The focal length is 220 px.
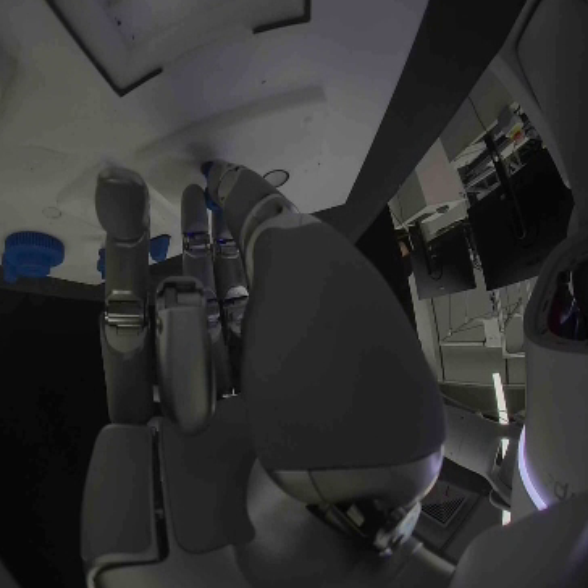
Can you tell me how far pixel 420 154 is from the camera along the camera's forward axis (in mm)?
190

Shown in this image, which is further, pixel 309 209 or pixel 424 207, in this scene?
pixel 424 207

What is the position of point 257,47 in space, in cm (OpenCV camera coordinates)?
(-1.3, -7.9, 6.4)

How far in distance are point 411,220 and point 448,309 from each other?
6.751 feet

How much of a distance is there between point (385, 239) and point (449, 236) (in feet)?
1.657

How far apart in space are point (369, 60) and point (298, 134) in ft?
0.175

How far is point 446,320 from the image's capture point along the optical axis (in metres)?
2.763

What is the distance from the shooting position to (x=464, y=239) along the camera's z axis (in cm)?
119.2

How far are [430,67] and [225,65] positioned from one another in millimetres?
120

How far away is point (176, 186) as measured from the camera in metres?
0.122

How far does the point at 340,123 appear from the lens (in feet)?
0.401

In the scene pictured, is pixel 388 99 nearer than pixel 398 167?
Yes

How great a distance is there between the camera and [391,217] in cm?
129.8

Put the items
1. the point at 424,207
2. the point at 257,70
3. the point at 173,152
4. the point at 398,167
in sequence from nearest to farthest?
1. the point at 257,70
2. the point at 173,152
3. the point at 398,167
4. the point at 424,207

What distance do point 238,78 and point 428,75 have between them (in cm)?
11.9

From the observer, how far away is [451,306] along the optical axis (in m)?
2.657

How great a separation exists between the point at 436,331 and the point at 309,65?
358.0 cm

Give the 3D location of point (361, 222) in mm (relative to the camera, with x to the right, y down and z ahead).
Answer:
(118, -98, 362)

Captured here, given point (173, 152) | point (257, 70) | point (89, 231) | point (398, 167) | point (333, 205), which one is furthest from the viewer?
point (333, 205)

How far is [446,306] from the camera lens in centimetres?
272.5

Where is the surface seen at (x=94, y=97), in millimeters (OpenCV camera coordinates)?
(-82, -64, 49)

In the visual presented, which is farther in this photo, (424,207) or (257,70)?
(424,207)

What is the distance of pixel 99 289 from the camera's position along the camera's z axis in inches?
10.96
